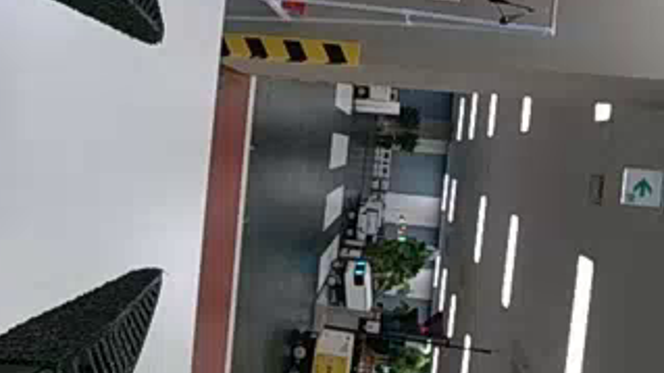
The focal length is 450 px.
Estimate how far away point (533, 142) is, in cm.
570.1
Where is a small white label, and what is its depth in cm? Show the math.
Position in the image: (644, 192)
Edge pixels: (642, 204), (645, 169)
Span in pixels = sqrt((645 - 642)^2 + (204 - 169)^2) = 35 px
Physical span: about 21.7 cm
Distance = focal length * physical span / span in pixels = 450 * 21.7 / 35 = 279.0 cm
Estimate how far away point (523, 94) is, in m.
2.589
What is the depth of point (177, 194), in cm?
47.0
